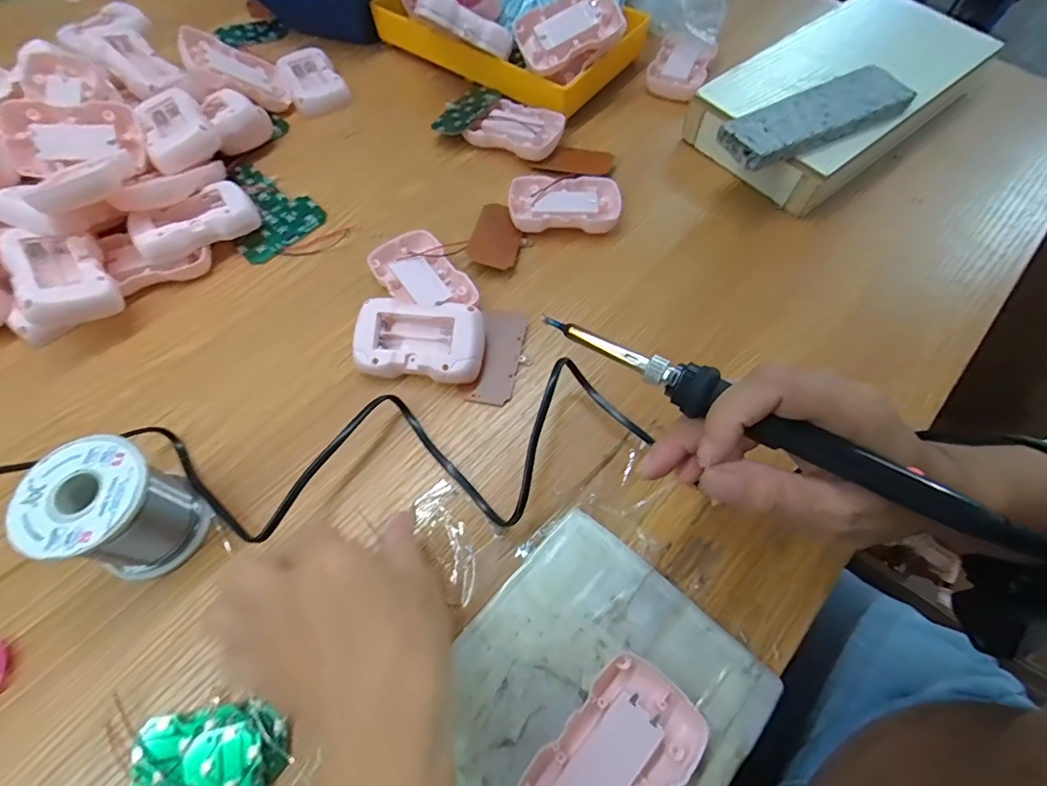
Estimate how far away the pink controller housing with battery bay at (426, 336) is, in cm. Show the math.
Opposite edges: (353, 333), (485, 347)
Actual span ≈ 8.9 cm
Span in the image = sqrt((485 - 353)^2 + (347 - 333)^2) = 133 px
Focal length ≈ 510 px
Distance = focal length * actual span / span in the image = 510 * 8.9 / 133 = 34.1 cm
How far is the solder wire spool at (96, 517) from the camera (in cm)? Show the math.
Opposite edges: (5, 514), (213, 514)
Actual span ≈ 11.5 cm
Span in the image = 213 - 5 = 208 px
Distance = focal length * actual span / span in the image = 510 * 11.5 / 208 = 28.2 cm
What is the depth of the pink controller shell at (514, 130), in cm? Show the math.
Opposite edges: (472, 123), (556, 147)
Actual span ≈ 7.9 cm
Span in the image = sqrt((556 - 472)^2 + (147 - 123)^2) = 87 px
Distance = focal length * actual span / span in the image = 510 * 7.9 / 87 = 46.3 cm
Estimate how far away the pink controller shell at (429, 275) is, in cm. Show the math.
Opposite edges: (368, 256), (478, 302)
Actual span ≈ 9.0 cm
Span in the image = sqrt((478 - 368)^2 + (302 - 256)^2) = 119 px
Distance = focal length * actual span / span in the image = 510 * 9.0 / 119 = 38.6 cm
